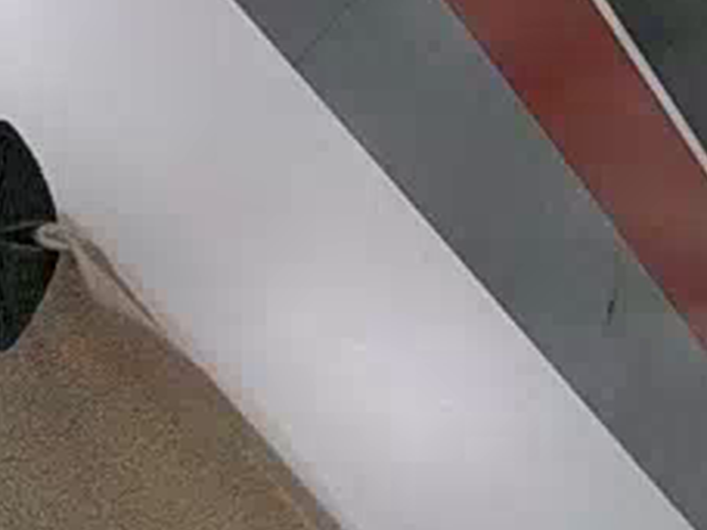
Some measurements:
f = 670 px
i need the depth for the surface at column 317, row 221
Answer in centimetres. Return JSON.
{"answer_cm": 36.5}
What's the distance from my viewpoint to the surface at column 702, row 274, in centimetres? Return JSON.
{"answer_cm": 272.6}
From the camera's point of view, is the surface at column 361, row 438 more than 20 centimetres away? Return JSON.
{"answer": true}
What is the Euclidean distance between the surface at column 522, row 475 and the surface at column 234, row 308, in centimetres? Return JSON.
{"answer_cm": 22.2}
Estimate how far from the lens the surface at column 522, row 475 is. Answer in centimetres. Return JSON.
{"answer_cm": 43.2}
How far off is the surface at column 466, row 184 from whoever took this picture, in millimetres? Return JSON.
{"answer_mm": 1823}
